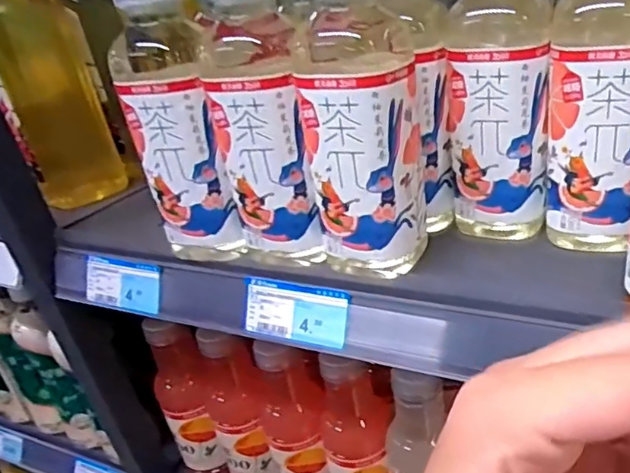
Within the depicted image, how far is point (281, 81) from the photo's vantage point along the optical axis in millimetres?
352

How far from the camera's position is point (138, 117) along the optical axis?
40.5 cm

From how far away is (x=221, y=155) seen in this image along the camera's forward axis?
0.395 metres

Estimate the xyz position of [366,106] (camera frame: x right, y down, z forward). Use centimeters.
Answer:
(3.0, -7.1, 31.7)

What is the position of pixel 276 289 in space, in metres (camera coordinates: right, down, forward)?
(-0.025, 0.037, 0.396)

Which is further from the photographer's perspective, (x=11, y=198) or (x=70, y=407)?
(x=70, y=407)

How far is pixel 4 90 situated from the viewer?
56.6 cm

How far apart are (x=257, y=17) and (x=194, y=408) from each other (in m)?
0.394

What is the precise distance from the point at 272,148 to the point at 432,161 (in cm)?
10.8

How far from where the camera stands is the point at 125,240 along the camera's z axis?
566mm

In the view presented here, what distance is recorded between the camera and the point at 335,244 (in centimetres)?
37.2

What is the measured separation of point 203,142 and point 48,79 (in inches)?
11.13

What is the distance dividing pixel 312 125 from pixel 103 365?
414 mm

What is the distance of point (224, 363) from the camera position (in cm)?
54.7

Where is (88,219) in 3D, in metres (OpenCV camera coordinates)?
(-0.202, -0.013, 0.560)

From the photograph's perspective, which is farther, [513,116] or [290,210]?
[290,210]

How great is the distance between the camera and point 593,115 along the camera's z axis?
1.011 ft

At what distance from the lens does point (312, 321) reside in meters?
0.378

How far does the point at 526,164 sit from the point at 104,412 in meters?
0.495

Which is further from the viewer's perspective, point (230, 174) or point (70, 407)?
point (70, 407)

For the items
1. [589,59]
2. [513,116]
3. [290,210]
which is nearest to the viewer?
[589,59]

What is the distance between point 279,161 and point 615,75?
0.204 meters

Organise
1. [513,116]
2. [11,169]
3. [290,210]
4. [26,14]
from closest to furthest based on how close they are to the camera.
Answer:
[513,116]
[290,210]
[11,169]
[26,14]
